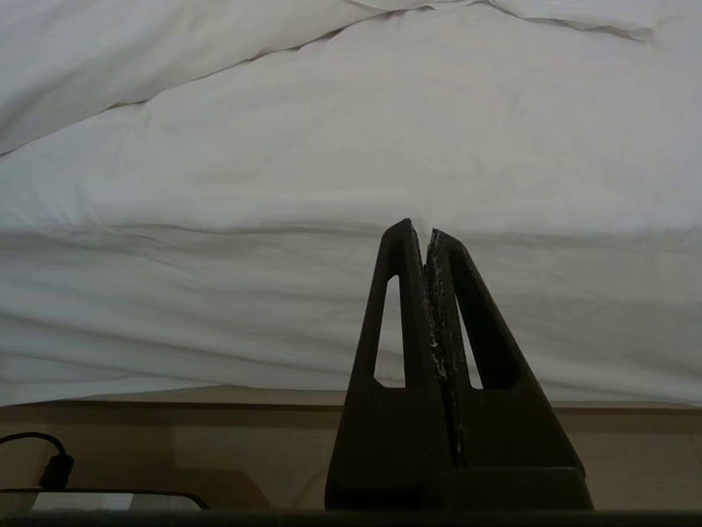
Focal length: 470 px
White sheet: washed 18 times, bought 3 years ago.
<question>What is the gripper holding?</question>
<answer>Nothing</answer>
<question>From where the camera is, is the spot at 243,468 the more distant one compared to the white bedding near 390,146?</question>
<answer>yes</answer>
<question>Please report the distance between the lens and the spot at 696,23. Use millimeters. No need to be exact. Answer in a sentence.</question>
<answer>The distance from the camera to the spot at 696,23 is 417 mm.</answer>
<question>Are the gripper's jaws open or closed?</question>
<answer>Closed, or nearly so</answer>
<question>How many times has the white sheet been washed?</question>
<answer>18 times</answer>
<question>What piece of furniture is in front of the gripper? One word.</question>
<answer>Bed</answer>
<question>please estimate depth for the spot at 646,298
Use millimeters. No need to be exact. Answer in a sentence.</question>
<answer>From where the picture was taken, the spot at 646,298 is about 332 mm away.</answer>
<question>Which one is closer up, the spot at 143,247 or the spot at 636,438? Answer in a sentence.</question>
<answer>Of the two, the spot at 143,247 and the spot at 636,438, the one nearest the camera is the spot at 143,247.</answer>
